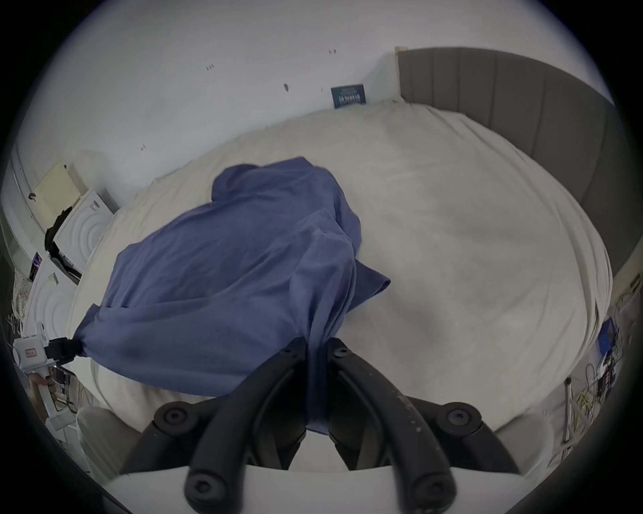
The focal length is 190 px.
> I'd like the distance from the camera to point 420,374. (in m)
0.162 m.
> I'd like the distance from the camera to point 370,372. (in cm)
7.0 cm.
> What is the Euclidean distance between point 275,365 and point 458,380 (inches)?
8.0 in.
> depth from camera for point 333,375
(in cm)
7.5 cm.
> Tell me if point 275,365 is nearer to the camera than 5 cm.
No.
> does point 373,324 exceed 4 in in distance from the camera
Yes.
